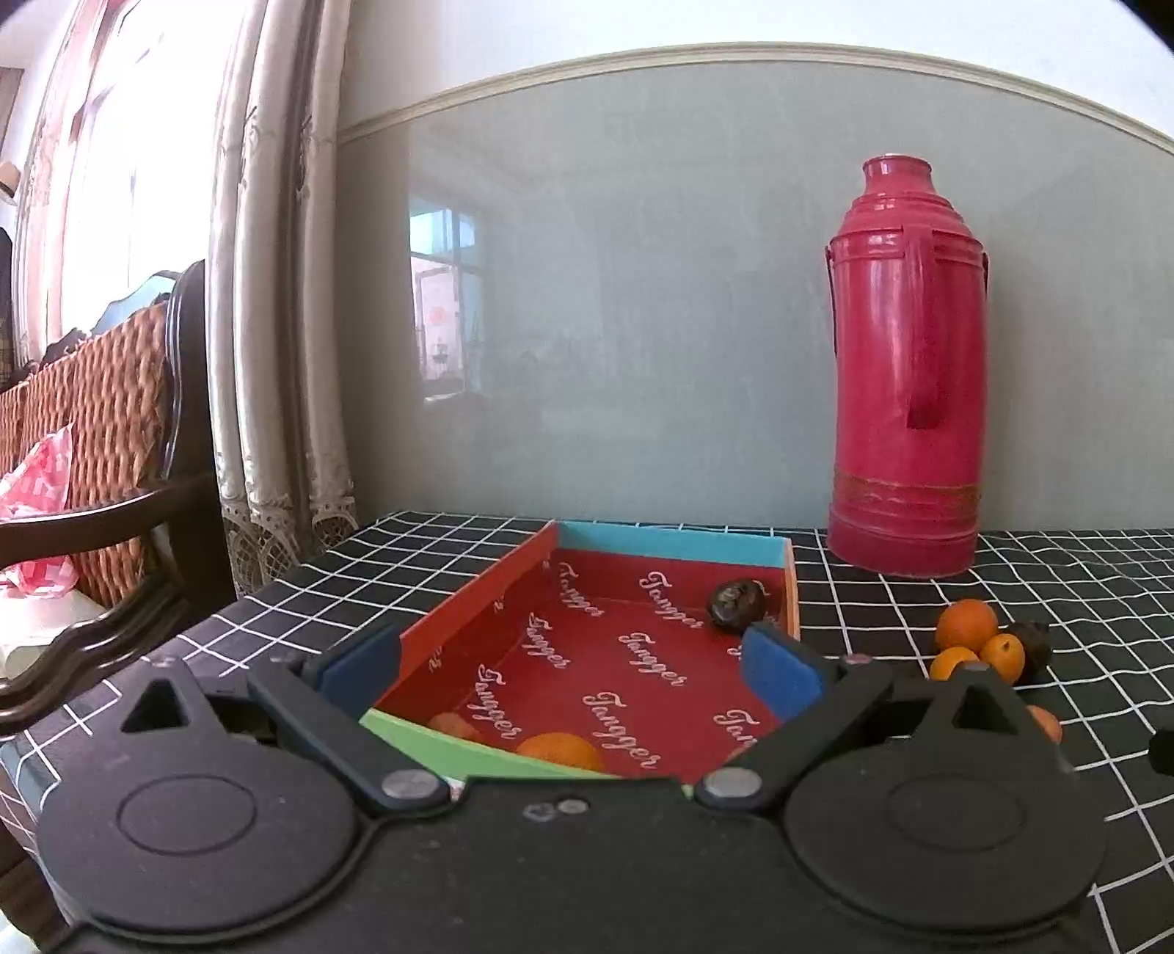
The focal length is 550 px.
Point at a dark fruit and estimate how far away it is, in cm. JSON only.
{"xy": [735, 605], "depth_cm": 32.8}
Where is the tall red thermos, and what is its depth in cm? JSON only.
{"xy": [907, 376], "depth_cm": 35.5}
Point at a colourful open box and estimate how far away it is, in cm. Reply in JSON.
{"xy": [792, 587], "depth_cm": 26.8}
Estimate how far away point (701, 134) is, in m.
0.494
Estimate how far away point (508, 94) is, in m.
0.540
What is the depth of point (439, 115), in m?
0.570
